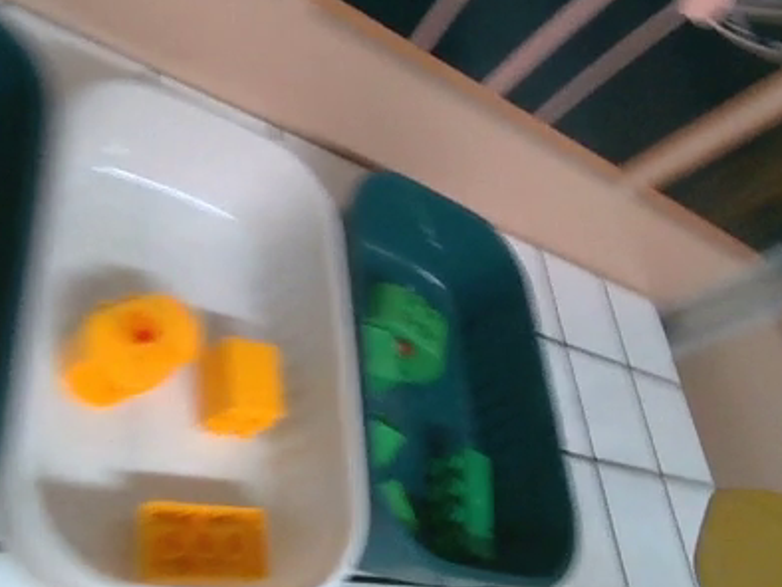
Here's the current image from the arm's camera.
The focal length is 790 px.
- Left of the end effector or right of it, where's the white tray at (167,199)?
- Left.
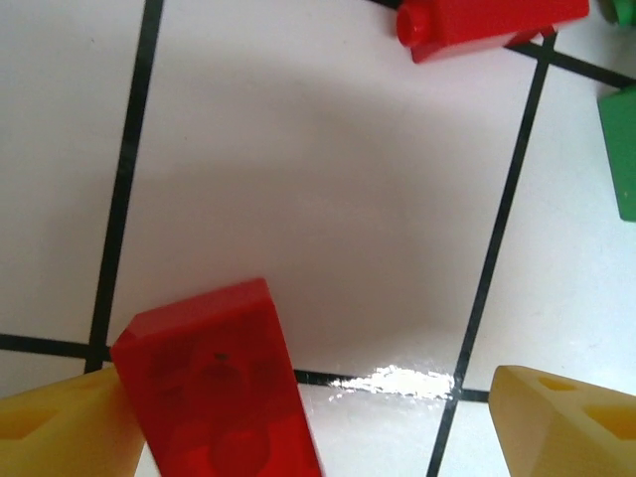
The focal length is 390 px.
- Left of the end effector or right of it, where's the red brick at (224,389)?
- Left.
